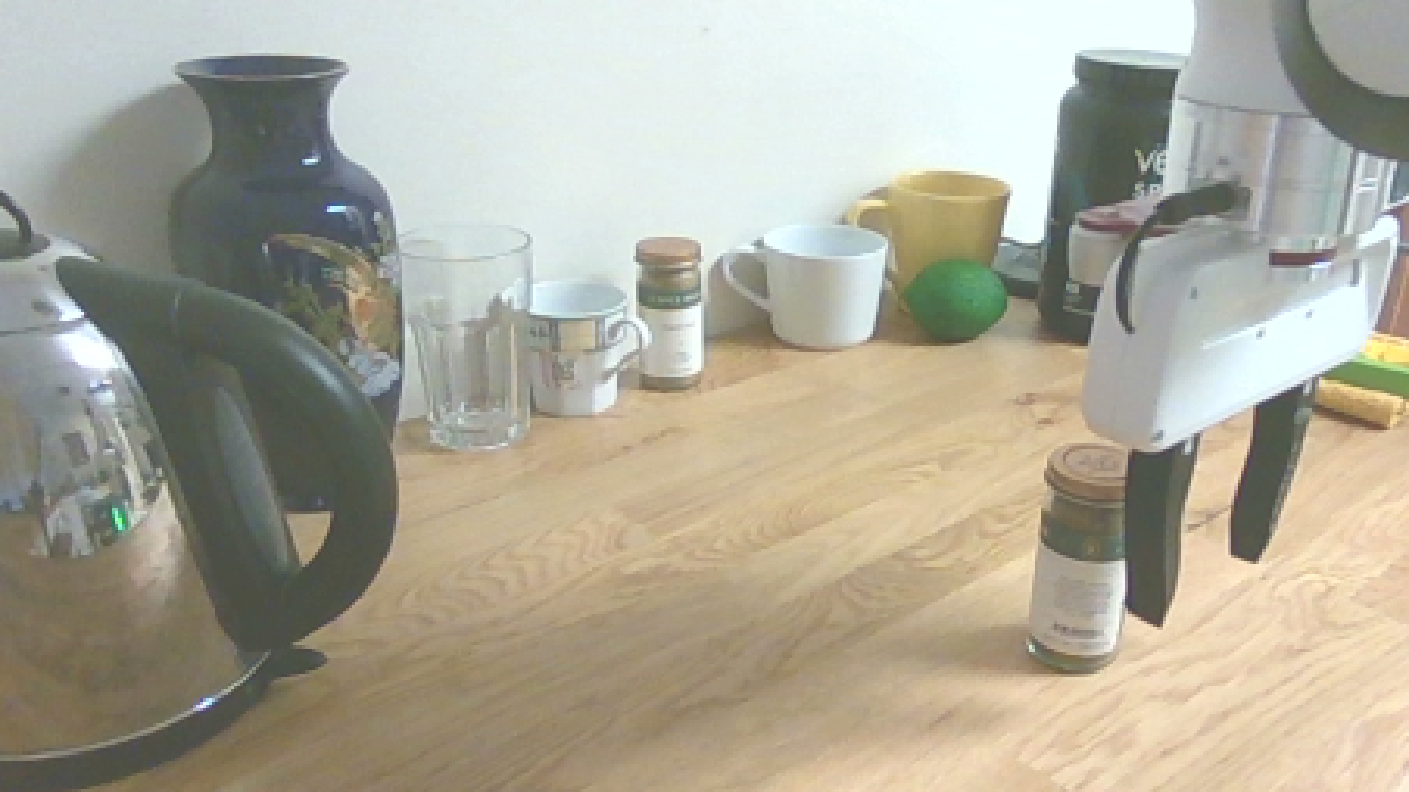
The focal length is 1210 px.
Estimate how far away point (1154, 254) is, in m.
0.46
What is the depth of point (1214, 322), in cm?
48.1
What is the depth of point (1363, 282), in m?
0.56
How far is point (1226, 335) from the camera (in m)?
0.49
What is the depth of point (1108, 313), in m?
0.47
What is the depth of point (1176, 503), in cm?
51.7
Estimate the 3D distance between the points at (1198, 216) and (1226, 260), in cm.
2.0
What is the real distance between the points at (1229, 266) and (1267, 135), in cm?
5.1
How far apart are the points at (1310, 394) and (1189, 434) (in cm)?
11.0
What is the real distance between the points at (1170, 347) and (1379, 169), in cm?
11.3
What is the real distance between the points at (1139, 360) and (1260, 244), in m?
0.08
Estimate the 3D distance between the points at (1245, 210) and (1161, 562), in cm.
15.7
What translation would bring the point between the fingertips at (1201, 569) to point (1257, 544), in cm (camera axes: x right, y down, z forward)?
3.4, -1.0, 2.0
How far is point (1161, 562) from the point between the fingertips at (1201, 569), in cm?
5.8
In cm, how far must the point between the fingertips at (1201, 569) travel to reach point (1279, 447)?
6.9
